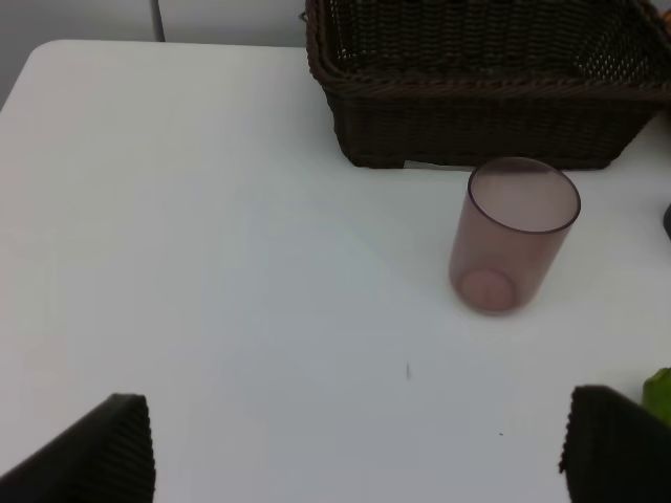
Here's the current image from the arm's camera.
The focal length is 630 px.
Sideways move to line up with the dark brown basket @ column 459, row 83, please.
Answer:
0.083 metres to the right to line up with the dark brown basket.
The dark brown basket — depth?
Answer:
Around 0.457 metres.
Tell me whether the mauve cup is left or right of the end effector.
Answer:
Looks like right.
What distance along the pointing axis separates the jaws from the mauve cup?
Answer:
Roughly 0.299 metres ahead of the tips.
